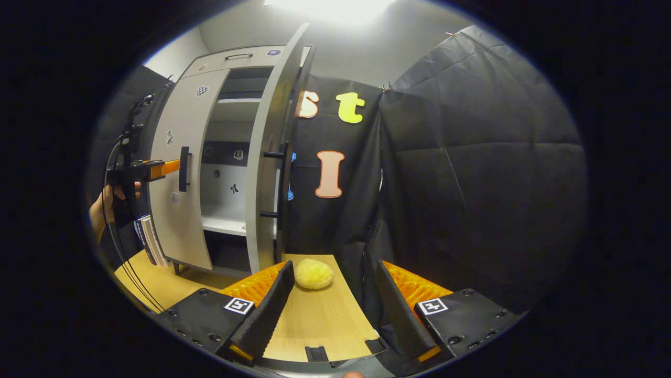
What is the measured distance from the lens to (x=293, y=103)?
1.310 ft

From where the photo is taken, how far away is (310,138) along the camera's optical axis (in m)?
0.995

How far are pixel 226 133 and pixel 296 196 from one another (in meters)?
0.603

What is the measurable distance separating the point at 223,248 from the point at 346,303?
0.636 m

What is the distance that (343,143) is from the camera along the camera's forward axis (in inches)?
41.92

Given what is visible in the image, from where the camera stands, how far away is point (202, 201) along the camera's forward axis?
25.05 inches

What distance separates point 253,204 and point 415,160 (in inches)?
25.71

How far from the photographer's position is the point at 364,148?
1.117 meters

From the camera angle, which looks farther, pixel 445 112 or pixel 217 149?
pixel 217 149

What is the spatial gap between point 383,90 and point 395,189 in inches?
34.57

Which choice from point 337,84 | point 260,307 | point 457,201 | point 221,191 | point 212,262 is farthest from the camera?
point 337,84

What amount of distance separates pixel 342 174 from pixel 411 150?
52.4cm

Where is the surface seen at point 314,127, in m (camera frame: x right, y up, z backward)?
(-0.142, 0.477, -0.991)

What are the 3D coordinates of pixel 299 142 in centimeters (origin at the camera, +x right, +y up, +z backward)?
(-23.1, 35.5, -97.8)

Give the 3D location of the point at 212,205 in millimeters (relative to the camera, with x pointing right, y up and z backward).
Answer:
(-589, -66, -641)

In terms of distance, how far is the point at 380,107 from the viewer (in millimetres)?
1052

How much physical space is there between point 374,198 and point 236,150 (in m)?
0.910

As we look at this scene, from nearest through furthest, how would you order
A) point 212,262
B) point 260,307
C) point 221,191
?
point 260,307 → point 212,262 → point 221,191

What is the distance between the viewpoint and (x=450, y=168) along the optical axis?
443mm

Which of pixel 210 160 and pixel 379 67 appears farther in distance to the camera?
pixel 379 67

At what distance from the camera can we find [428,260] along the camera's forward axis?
54.8cm

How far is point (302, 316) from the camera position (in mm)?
460

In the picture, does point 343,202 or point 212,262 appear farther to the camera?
point 343,202
